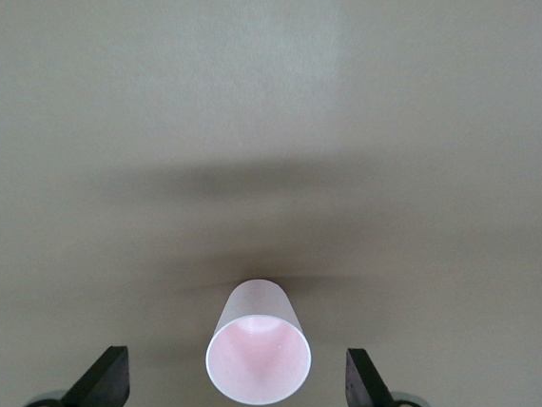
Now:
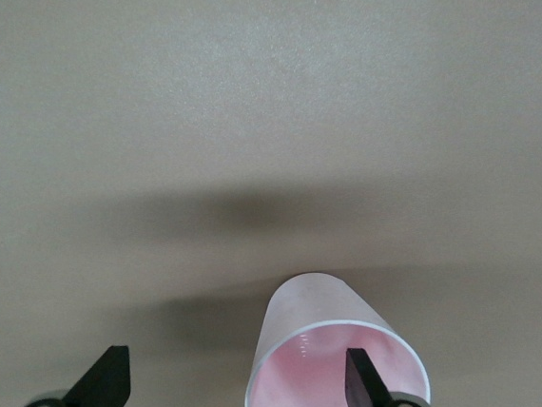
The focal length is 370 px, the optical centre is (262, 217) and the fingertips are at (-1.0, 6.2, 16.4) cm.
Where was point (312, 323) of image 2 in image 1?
[255, 314]
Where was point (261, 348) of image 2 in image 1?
[218, 323]
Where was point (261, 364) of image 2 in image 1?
[219, 334]
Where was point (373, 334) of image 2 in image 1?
[291, 329]
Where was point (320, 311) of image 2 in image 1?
[262, 306]
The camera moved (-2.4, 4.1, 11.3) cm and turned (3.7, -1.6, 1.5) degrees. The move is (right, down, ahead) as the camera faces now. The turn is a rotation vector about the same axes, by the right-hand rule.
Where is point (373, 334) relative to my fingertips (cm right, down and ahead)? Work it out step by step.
Match in image 1: (291, 329)
Lens distortion: small
Corrected for the turn = (291, 329) rotated by (-3.7, 1.6, -1.5) degrees = (305, 355)
Disparity in x = 305 - 373 = -68 px
Pixels from centre = 305 - 262 = 43 px
Depth = (focal length × move right - pixels from centre × move ahead) / disparity = (370 × (-2.4) - 43 × 11.3) / (-68) = (-888 - 485.9) / (-68) = -1373.9 / (-68) = 20.2 cm
Right of the camera = (x - centre x) × depth / focal length = (373 - 262) × 20.2 / 370 = 6.1 cm
Down from the camera = (y - centre y) × depth / focal length = (334 - 217) × 20.2 / 370 = 6.4 cm
From the fingertips = (right, down, depth) - fingertips = (6.1, 6.4, 20.2) - (-1.0, 6.2, 16.4) = (7.1, 0.2, 3.8) cm
Between the fingers? no
